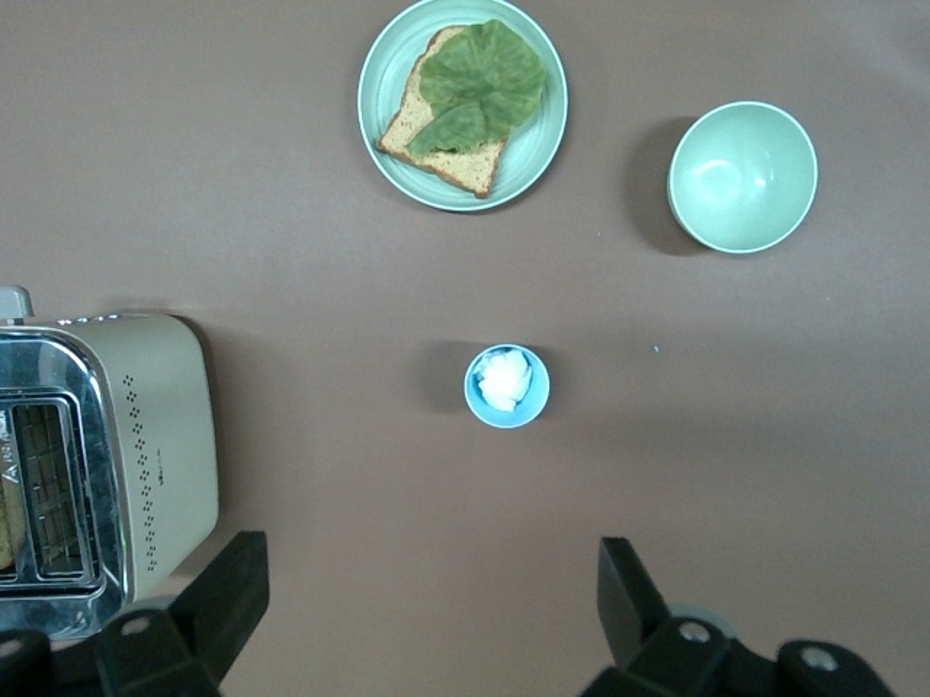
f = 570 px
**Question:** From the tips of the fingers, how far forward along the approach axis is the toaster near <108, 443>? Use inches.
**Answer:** 10.2 in.

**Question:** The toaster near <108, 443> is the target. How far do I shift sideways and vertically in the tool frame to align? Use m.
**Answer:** Left: 0.265 m and down: 0.028 m.

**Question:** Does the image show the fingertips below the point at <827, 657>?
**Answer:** No.

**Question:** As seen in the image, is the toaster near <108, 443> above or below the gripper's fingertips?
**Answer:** Above.

